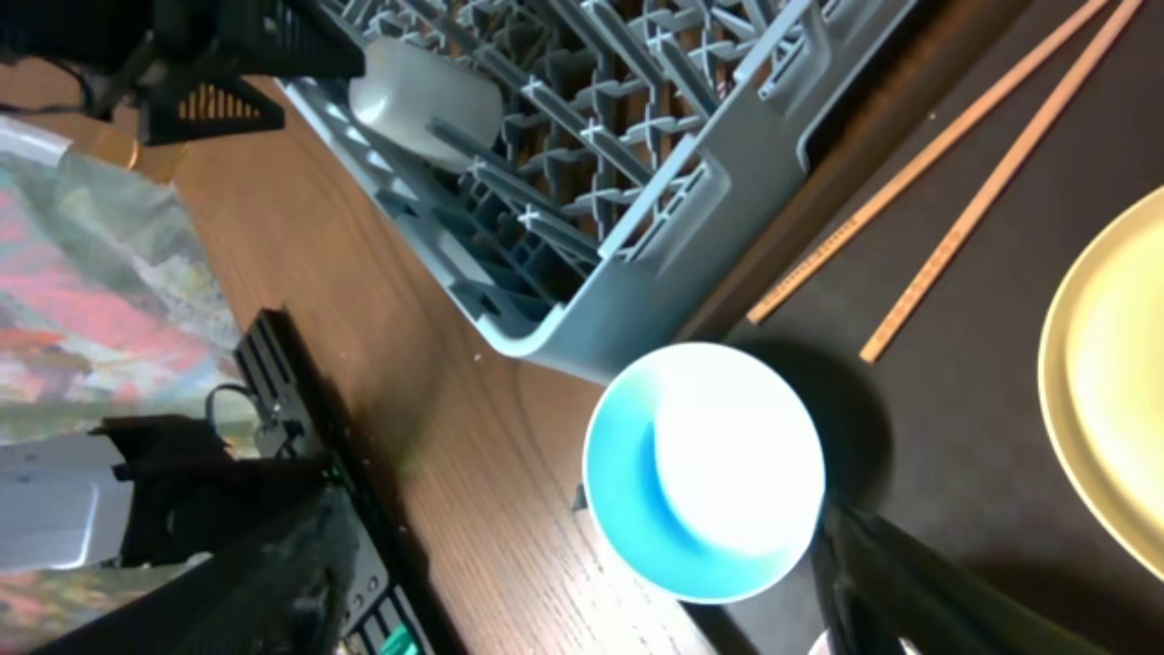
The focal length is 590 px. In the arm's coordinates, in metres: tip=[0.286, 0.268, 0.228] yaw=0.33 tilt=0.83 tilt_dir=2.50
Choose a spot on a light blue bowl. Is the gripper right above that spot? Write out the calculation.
Light blue bowl: pixel (704, 574)
Going straight down, the gripper lands at: (810, 492)
Gap right in the image ≈ -0.055 m
Gap up in the image ≈ -0.040 m
Image right, in the arm's axes = (cos(yaw), sin(yaw)) = (cos(0.33), sin(0.33)) = (0.946, 0.324)
Image up, in the arm's axes = (-sin(yaw), cos(yaw)) = (-0.324, 0.946)
Move = gap right · image right + gap up · image up = -0.055 · (0.946, 0.324) + (-0.040) · (-0.324, 0.946) = (-0.039, -0.056) m
Goal = tip + move = (0.286, 0.268) + (-0.039, -0.056) = (0.247, 0.212) m
Distance to move = √((-0.039)² + (-0.056)²) = 0.068 m
Lined up (within 0.02 m)? 0.068 ≥ 0.02, so no
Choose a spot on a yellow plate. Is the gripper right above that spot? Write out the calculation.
Yellow plate: pixel (1101, 348)
Going straight down, the gripper lands at: (810, 492)
Gap right in the image ≈ 0.111 m
Gap up in the image ≈ 0.058 m
Image right, in the arm's axes = (cos(yaw), sin(yaw)) = (cos(0.33), sin(0.33)) = (0.946, 0.324)
Image up, in the arm's axes = (-sin(yaw), cos(yaw)) = (-0.324, 0.946)
Move = gap right · image right + gap up · image up = 0.111 · (0.946, 0.324) + 0.058 · (-0.324, 0.946) = (0.086, 0.091) m
Goal = tip + move = (0.286, 0.268) + (0.086, 0.091) = (0.372, 0.359) m
Distance to move = √(0.086² + 0.091²) = 0.125 m
Lined up (within 0.02 m)? 0.125 ≥ 0.02, so no
